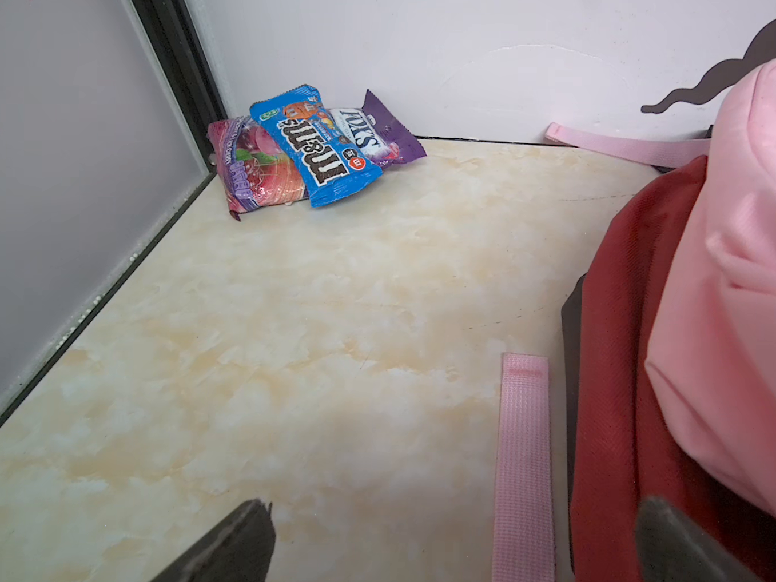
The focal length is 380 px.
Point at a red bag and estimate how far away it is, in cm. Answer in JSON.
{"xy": [628, 393], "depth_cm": 14.8}
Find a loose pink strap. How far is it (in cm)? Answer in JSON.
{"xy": [522, 498], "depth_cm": 17.3}
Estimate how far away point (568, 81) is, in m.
0.389
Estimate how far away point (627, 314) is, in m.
0.166
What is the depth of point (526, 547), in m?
0.160
